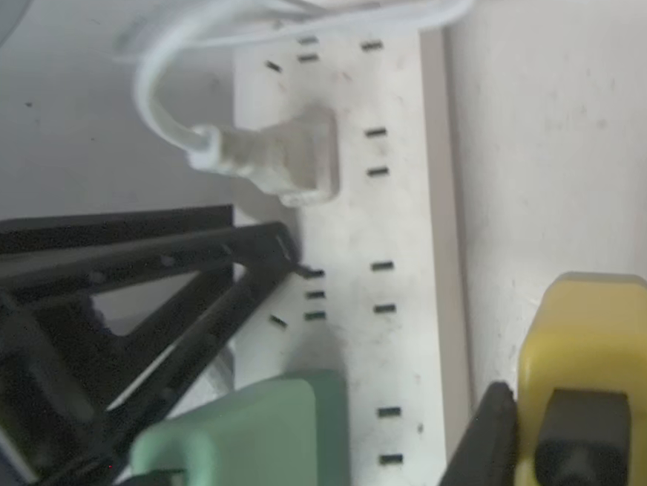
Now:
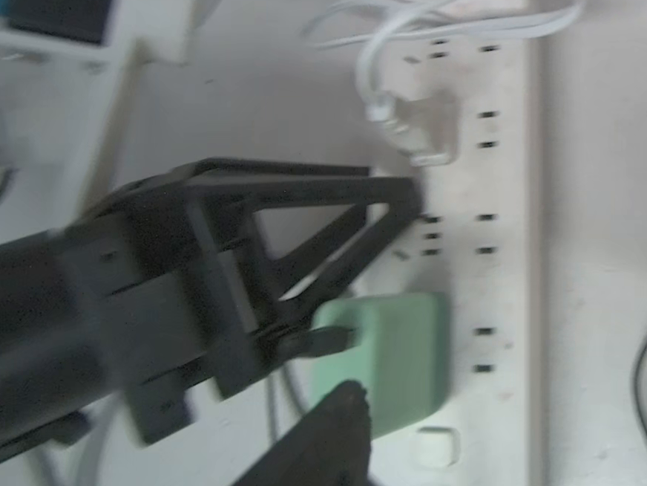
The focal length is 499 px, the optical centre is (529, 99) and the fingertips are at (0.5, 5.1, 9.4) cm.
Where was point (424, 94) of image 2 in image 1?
[288, 112]
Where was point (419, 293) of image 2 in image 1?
[296, 379]
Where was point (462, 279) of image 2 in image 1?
[357, 347]
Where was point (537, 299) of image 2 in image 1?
[457, 358]
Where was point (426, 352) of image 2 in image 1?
[308, 457]
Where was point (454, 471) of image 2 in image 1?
out of view
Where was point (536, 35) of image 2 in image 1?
[431, 25]
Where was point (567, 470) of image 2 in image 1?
out of view
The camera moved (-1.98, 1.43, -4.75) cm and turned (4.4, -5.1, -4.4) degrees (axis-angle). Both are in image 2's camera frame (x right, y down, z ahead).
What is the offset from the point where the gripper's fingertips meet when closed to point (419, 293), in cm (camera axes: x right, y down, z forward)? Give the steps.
Match in image 1: (296, 379)
Lens distortion: small
Corrected for the turn = (296, 379) rotated by (-4.4, 5.1, 4.4) degrees = (317, 402)
Parallax in y = 402 - 293 = 109 px
Pixels from centre = 402 - 99 = 303 px
Depth = (focal length * move down - pixels from centre * move ahead) / parallax = (499 * 1.43 - 303 * (-4.75)) / 109 = (713.57 - (-1439.25)) / 109 = 2152.82 / 109 = 19.8 cm
Right of the camera: about -4.3 cm
Down from the camera: about 7.1 cm
Offset = (right, down, depth) - fingertips = (-4.3, 7.1, 19.8) - (0.5, 5.1, 9.4) = (-4.8, 2.0, 10.4) cm
Between the fingers? no
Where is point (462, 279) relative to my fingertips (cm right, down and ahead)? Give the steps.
Match in image 1: (357, 347)
Lens distortion: small
Corrected for the turn = (357, 347) rotated by (-4.4, 5.1, 4.4) degrees = (379, 376)
Parallax in y = 376 - 279 = 97 px
Pixels from centre = 376 - 99 = 277 px
Depth = (focal length * move down - pixels from centre * move ahead) / parallax = (499 * 1.43 - 277 * (-4.75)) / 97 = (713.57 - (-1315.75)) / 97 = 2029.32 / 97 = 20.9 cm
Right of the camera: about -2.8 cm
Down from the camera: about 7.0 cm
Offset = (right, down, depth) - fingertips = (-2.8, 7.0, 20.9) - (0.5, 5.1, 9.4) = (-3.3, 1.9, 11.5) cm
Between the fingers? no
